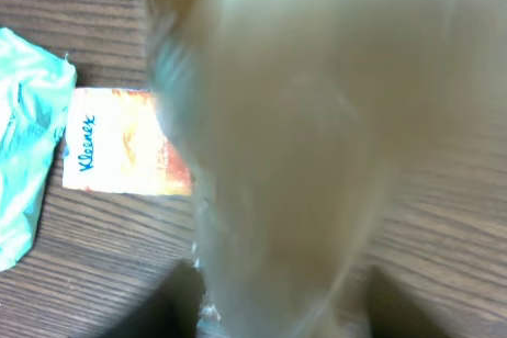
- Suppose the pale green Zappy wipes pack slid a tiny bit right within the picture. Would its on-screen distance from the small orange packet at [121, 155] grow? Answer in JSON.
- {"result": "no"}
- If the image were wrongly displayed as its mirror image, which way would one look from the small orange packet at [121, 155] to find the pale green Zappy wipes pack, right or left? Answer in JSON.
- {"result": "right"}
